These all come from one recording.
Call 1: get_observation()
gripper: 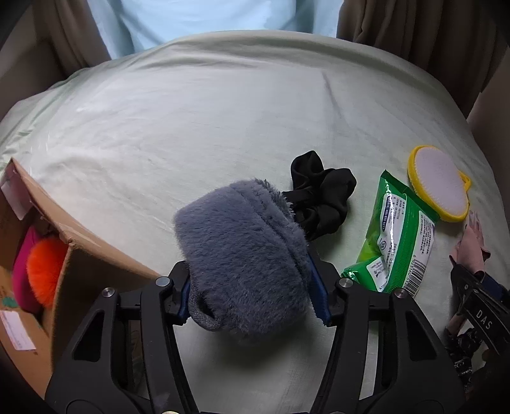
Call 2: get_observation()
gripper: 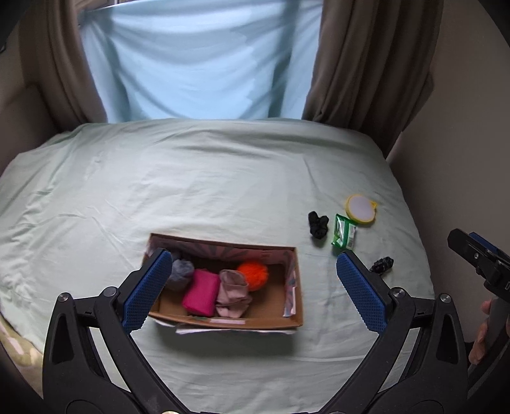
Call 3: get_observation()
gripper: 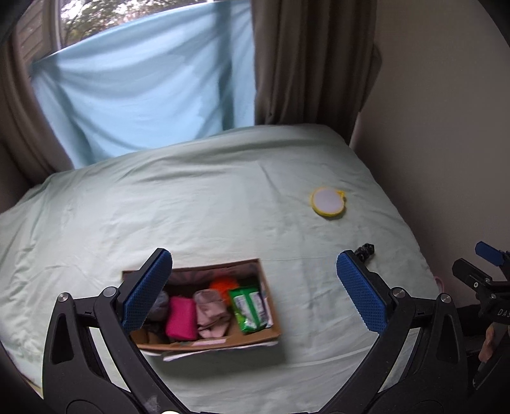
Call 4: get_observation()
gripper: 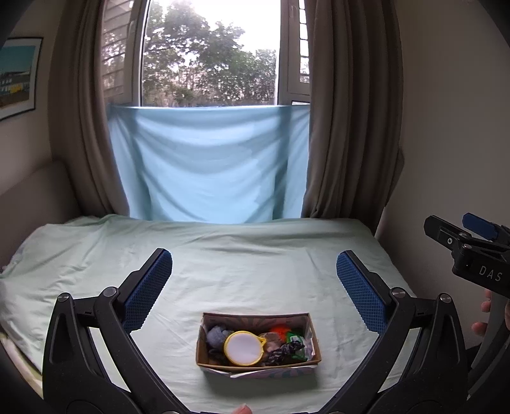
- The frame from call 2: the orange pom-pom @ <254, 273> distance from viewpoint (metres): 0.402
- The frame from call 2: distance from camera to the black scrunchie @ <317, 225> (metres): 0.526
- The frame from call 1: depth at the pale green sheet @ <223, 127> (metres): 0.183
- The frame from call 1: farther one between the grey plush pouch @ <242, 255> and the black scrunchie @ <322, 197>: black scrunchie
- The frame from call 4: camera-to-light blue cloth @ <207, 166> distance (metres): 1.117
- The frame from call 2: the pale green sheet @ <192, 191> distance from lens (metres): 0.577
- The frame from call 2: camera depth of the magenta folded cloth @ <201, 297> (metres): 0.361
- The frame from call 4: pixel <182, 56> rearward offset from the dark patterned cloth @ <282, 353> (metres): 0.513
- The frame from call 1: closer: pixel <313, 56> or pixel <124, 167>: pixel <124, 167>
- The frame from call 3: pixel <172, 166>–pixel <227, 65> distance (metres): 0.550
